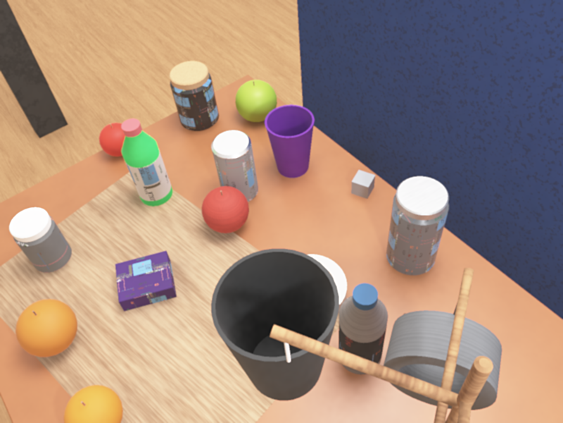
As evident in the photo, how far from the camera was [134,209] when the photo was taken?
0.97 metres

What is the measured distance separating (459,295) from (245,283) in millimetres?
180

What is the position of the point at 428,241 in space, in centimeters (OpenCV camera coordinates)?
(20.9, 4.3, 77.1)

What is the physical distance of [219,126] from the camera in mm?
1100

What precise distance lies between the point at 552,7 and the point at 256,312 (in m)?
0.59

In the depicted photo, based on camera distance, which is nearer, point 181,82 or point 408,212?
point 408,212

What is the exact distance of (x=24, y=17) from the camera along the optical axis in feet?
10.46

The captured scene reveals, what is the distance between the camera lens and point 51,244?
0.85m

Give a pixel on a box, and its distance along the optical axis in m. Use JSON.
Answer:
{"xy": [145, 280], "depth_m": 0.837}

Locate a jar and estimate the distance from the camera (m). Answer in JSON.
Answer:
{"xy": [194, 96], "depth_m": 1.022}

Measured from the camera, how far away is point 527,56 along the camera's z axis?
0.79 metres

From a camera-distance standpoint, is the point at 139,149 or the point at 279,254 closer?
the point at 279,254

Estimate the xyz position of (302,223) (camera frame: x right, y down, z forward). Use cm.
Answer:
(3.7, 2.0, 92.6)

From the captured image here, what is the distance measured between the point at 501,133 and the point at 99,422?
2.450 feet

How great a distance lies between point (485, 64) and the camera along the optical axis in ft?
2.80

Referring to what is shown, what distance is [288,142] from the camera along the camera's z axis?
91.0 cm

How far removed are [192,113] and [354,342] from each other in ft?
1.90

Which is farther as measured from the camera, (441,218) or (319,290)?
(441,218)

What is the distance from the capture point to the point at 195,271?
2.881 ft
